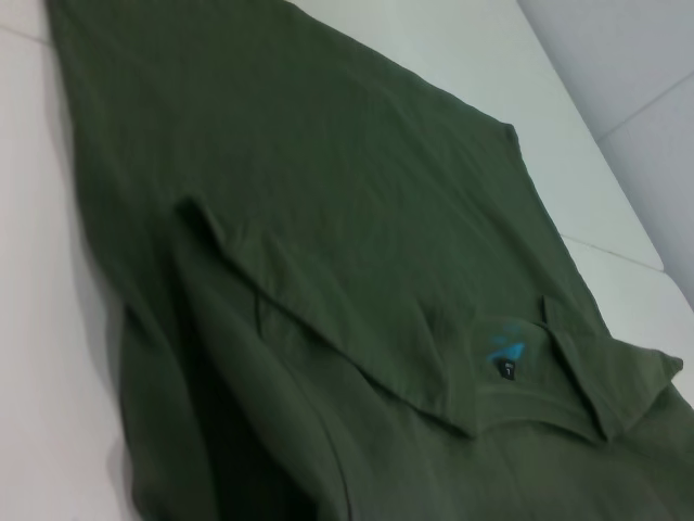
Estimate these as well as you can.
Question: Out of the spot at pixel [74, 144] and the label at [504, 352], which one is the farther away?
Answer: label at [504, 352]

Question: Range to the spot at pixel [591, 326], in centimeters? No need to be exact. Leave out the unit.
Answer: 55

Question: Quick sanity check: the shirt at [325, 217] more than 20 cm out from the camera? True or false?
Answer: true

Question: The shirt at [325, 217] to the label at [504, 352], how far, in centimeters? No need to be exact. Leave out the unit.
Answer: 16

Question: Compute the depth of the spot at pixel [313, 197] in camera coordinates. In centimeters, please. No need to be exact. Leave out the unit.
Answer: 40

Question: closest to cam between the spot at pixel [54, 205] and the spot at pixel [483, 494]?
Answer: spot at pixel [54, 205]

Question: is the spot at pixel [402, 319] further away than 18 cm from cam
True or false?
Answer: true

